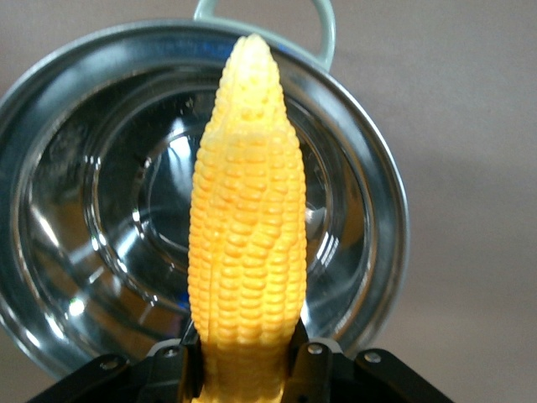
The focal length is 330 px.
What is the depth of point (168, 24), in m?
0.14
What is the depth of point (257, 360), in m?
0.12
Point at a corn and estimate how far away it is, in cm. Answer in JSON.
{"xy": [247, 227], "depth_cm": 11.0}
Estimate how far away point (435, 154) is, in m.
0.30
